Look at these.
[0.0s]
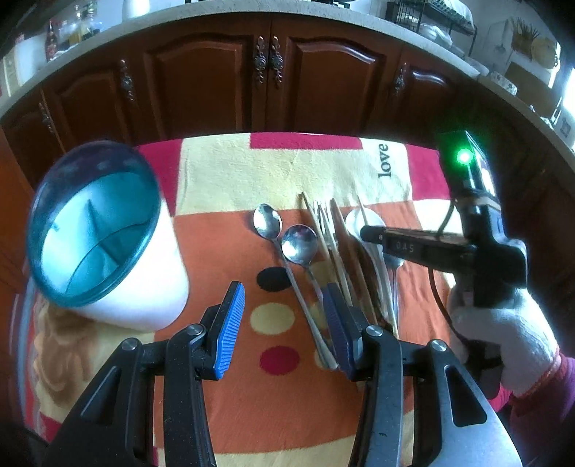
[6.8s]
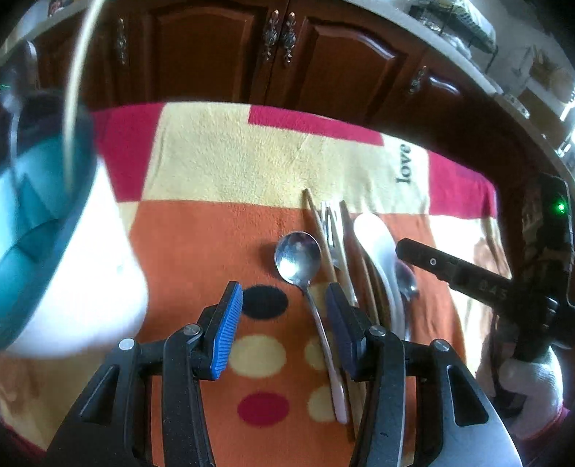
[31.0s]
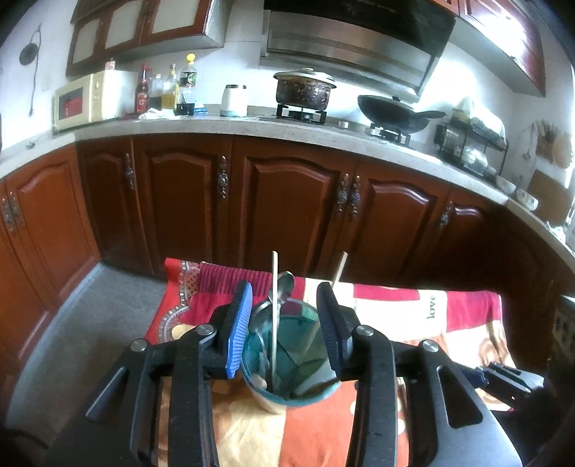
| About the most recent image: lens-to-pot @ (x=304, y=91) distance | 69.2 centimetres |
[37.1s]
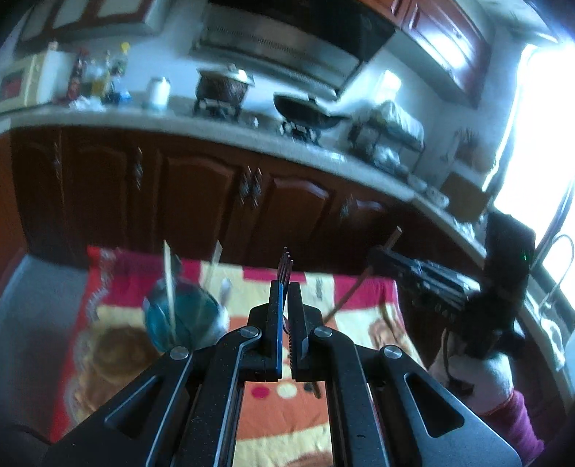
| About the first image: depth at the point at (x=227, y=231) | 25.1 centimetres |
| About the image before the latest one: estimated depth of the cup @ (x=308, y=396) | 18.6 centimetres |
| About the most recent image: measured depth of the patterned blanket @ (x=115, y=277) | 37.5 centimetres |
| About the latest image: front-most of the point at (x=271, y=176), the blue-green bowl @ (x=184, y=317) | the blue-green bowl @ (x=184, y=317) |
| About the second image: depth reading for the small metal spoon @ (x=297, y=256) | 17.7 centimetres |
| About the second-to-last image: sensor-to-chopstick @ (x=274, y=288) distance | 22.8 centimetres |
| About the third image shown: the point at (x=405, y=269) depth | 87.0 centimetres |
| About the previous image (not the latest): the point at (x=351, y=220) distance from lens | 76.4 centimetres |
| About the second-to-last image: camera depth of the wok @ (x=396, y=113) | 70.0 centimetres |
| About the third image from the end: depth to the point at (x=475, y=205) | 29.3 centimetres |
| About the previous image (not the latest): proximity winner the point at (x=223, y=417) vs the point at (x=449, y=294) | the point at (x=223, y=417) |
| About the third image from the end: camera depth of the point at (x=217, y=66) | 43.8 centimetres |
